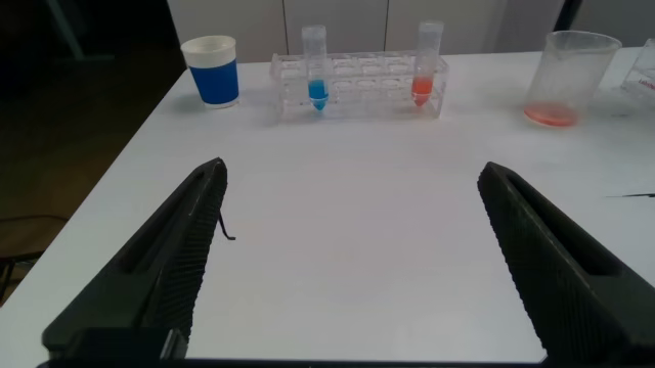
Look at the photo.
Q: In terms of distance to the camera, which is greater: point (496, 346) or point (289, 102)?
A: point (289, 102)
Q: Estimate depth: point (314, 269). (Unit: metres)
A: approximately 0.289 m
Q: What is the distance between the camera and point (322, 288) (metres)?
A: approximately 0.275 m
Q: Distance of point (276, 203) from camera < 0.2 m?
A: no
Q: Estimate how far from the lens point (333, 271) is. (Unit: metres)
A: approximately 0.288 m
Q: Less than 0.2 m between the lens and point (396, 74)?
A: no
